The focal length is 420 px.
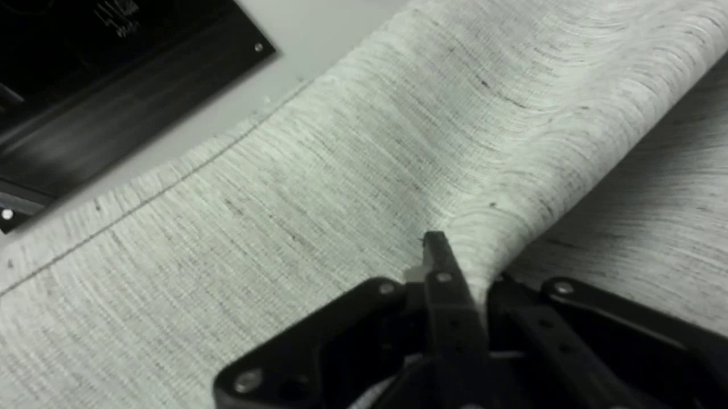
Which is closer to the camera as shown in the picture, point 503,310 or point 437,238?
point 503,310

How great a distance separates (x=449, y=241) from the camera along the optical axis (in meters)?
0.154

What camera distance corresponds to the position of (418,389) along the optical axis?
86 mm

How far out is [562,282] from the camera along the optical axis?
12.2 centimetres

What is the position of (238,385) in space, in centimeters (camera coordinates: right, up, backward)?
(-2.6, -3.7, -8.5)

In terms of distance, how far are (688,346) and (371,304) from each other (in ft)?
0.243

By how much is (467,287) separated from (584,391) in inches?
1.89

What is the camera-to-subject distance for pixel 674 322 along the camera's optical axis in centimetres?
10.3

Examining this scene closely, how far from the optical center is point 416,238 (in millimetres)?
181

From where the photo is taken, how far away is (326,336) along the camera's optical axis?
99 millimetres

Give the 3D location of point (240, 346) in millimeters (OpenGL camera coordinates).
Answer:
(-49, -55, -162)

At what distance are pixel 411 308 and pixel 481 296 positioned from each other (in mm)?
20

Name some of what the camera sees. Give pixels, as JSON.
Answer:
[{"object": "fabric", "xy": [285, 215]}]

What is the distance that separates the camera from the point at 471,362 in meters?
0.084

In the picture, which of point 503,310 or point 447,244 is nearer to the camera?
point 503,310

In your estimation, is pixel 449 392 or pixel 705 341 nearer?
pixel 449 392

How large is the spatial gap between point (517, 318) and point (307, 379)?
0.165 ft

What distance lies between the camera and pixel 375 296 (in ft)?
0.380
